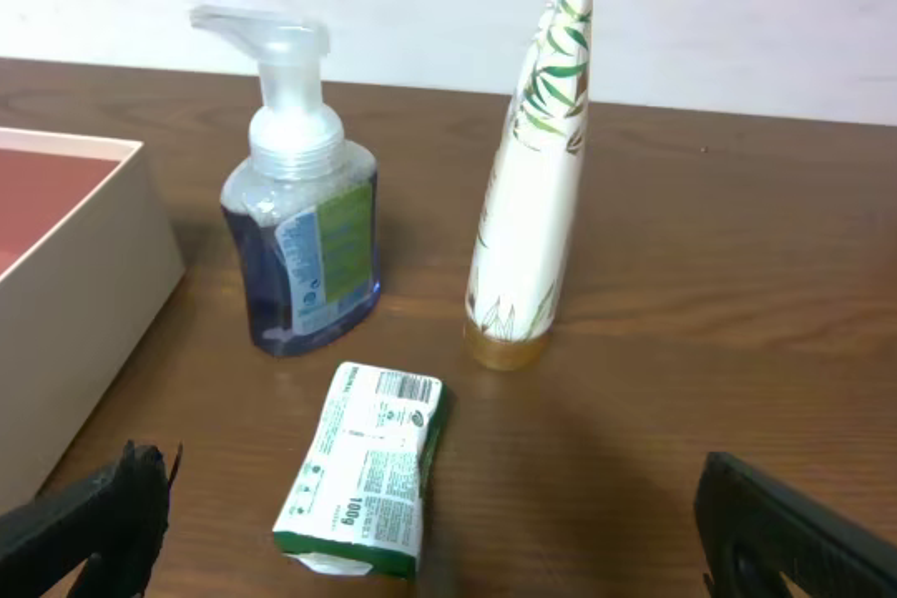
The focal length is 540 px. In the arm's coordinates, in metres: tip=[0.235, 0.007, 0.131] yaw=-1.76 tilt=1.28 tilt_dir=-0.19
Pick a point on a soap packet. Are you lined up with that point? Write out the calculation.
Soap packet: at (346, 530)
Where the gripper would land, going straight down: below the image
Error right in the image ~ -0.030 m
Error up in the image ~ 0.044 m
Image right, in the arm's axes = (cos(yaw), sin(yaw)) = (cos(-1.76), sin(-1.76)) = (-0.188, -0.982)
Image up, in the arm's axes = (-sin(yaw), cos(yaw)) = (0.982, -0.188)
Move = error right * image right + error up * image up = -0.030 * (-0.188, -0.982) + 0.044 * (0.982, -0.188) = (0.049, 0.021) m
Goal = tip + move = (0.235, 0.007) + (0.049, 0.021) = (0.284, 0.028) m
Length of the move = sqrt(0.049**2 + 0.021**2) = 0.053 m
Lined up (within 0.02 m)? 0.053 >= 0.02, so no
